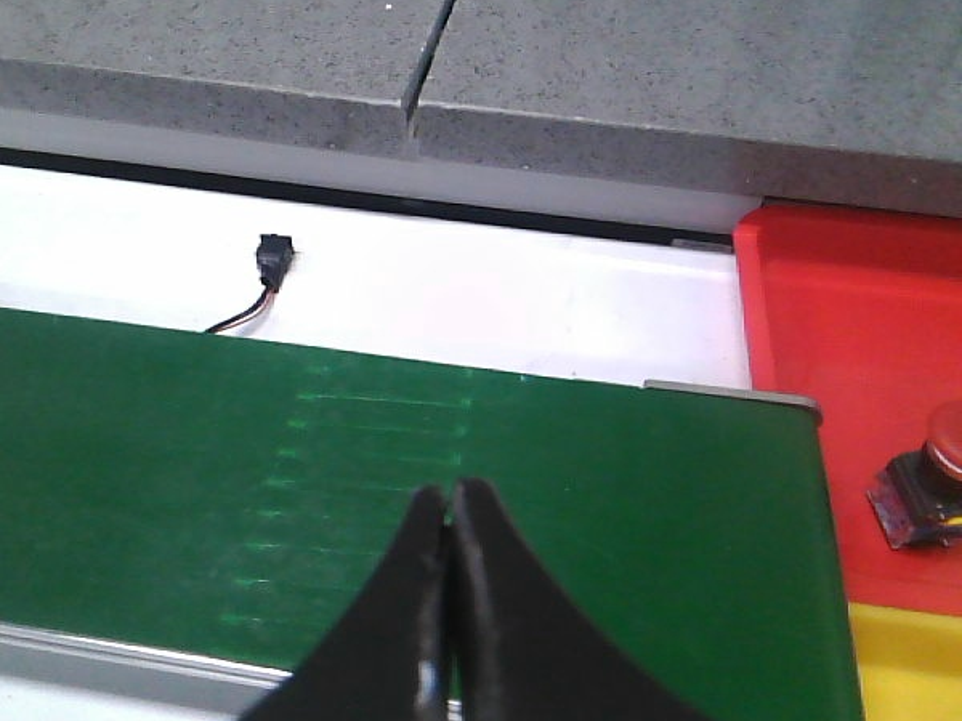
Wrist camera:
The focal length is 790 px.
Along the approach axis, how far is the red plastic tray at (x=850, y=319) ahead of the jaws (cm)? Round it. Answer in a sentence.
Along the gripper's pointing direction, the red plastic tray at (x=850, y=319) lies ahead of the fingertips by 36 cm.
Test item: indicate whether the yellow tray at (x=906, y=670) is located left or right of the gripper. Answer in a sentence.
The side of the gripper that the yellow tray at (x=906, y=670) is on is the right.
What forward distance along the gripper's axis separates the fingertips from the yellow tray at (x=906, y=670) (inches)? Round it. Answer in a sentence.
To be level with the yellow tray at (x=906, y=670), the gripper must still advance 7 in.
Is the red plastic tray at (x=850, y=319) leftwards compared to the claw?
nope
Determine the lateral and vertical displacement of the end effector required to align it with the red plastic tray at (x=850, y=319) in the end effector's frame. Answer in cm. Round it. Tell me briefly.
Move 24 cm to the right and 9 cm down.
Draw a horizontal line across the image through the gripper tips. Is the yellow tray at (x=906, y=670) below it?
Yep.
